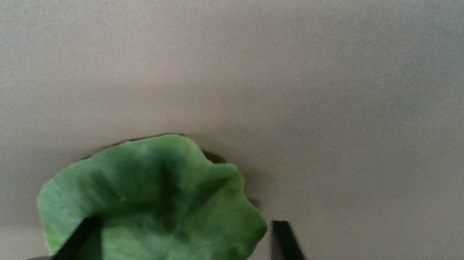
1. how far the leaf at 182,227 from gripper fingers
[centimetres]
Approx. 2.5 centimetres.
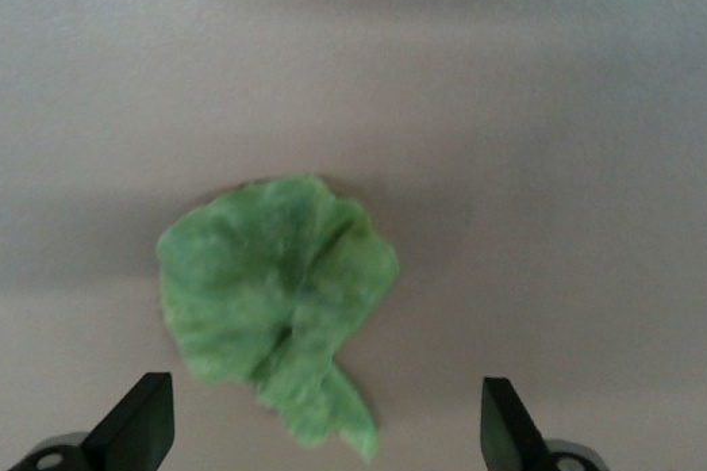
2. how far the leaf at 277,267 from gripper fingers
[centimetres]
Approx. 6.4 centimetres.
